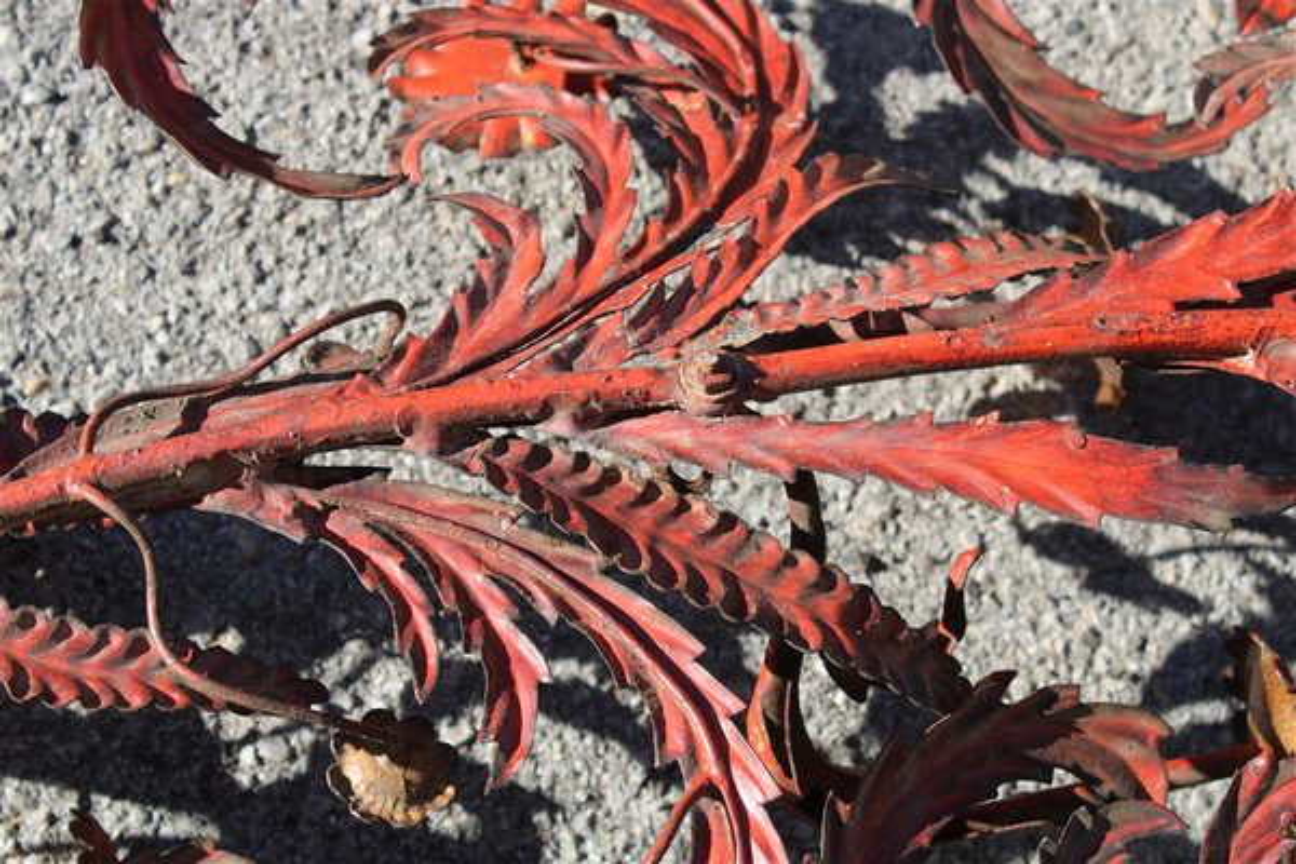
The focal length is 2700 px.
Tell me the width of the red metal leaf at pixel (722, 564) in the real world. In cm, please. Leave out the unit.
1.9
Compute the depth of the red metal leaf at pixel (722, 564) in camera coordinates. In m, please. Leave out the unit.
0.590
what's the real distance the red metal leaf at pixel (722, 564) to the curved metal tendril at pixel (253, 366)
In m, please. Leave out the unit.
0.115
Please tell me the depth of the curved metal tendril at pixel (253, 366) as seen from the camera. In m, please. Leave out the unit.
0.609
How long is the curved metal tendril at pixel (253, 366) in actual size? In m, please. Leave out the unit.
0.078
